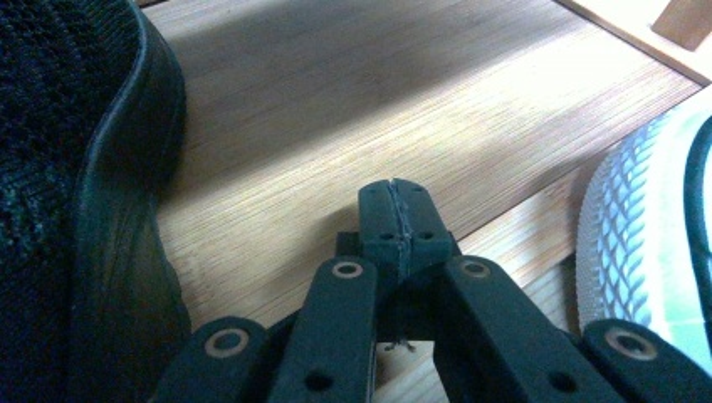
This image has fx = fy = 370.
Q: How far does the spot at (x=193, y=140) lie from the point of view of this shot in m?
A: 0.140 meters.
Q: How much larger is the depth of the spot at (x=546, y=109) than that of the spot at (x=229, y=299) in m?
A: 0.036 meters.
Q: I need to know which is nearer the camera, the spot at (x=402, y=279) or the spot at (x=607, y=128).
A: The spot at (x=402, y=279).
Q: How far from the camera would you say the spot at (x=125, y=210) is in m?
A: 0.100 meters.
